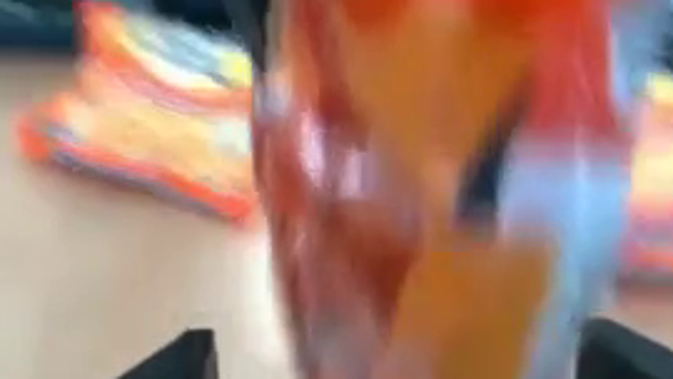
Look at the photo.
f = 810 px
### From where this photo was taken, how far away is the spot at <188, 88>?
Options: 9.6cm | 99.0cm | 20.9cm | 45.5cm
45.5cm

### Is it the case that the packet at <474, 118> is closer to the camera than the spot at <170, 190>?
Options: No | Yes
Yes

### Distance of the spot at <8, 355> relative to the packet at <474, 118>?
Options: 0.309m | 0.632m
0.309m

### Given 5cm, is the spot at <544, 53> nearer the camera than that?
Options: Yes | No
No

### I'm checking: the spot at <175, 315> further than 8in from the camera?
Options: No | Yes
Yes

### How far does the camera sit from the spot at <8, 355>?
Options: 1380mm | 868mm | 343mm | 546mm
343mm

